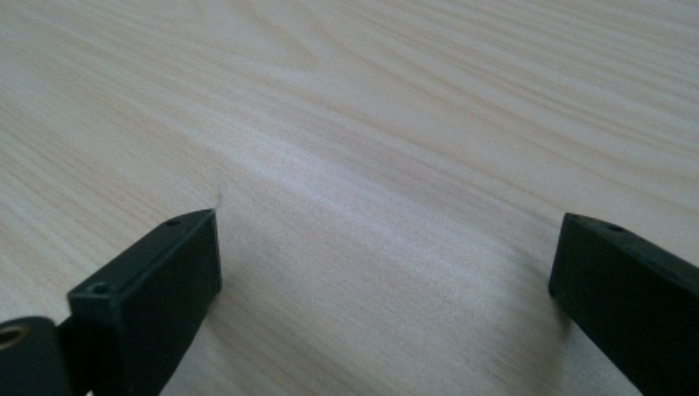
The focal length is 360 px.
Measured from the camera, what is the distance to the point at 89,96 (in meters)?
0.130

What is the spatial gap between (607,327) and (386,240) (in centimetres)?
5.5

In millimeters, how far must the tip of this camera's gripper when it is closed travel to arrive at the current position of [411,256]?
17

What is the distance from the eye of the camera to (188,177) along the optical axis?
0.114m

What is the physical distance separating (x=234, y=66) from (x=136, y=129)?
42mm

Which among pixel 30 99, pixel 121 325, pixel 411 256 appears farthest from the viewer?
pixel 30 99

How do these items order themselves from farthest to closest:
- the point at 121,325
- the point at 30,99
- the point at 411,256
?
the point at 30,99 → the point at 411,256 → the point at 121,325

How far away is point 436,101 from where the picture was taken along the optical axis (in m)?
0.129

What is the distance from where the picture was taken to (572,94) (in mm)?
131

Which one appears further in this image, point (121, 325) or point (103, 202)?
point (103, 202)

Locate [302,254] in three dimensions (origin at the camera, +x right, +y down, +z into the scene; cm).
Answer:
(-1.3, 1.6, 10.3)

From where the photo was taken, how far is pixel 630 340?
6.5 cm

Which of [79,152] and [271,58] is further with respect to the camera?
[271,58]

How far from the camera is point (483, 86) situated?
13.3 cm

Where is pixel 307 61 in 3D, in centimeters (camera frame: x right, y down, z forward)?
(-1.6, -5.3, 13.9)

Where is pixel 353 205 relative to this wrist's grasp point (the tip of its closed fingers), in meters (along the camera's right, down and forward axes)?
(-0.007, -0.004, -0.002)

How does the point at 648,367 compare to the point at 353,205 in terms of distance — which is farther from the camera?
the point at 353,205

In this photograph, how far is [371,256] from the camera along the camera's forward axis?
4.04 inches

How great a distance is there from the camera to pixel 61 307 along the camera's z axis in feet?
0.313

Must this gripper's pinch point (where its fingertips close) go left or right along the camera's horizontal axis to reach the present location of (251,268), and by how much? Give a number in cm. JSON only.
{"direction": "left", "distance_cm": 3.6}

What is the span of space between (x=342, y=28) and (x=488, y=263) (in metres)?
0.108

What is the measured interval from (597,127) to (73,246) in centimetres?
17.2

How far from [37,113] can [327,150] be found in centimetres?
10.5

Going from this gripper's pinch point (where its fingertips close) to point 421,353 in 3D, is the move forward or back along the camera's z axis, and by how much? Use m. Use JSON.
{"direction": "back", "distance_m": 0.022}

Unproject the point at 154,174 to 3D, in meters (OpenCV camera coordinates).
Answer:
(-0.063, -0.008, 0.115)

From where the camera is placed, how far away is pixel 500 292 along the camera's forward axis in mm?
98

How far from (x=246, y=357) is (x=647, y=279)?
0.086 meters
